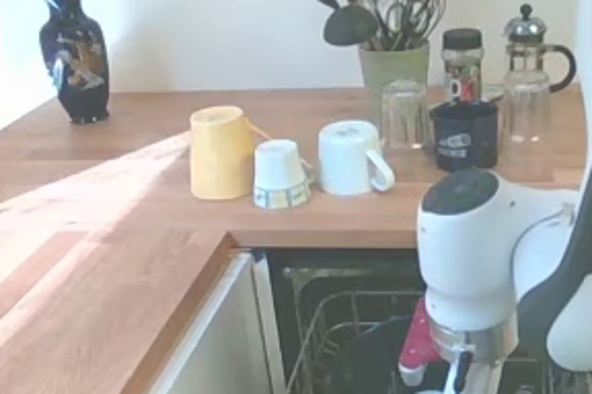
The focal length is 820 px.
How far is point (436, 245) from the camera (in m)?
0.715
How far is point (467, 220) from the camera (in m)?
0.697
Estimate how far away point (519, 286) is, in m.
0.692
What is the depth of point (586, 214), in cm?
60.5
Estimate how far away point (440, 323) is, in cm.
76.4
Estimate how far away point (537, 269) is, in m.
0.671
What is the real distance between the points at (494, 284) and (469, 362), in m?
0.086
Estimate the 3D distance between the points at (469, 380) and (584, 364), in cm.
14.3
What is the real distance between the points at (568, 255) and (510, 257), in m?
0.111
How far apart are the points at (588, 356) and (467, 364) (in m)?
0.145
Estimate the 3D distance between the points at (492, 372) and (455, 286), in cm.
13.8
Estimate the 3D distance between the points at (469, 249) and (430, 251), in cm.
3.8
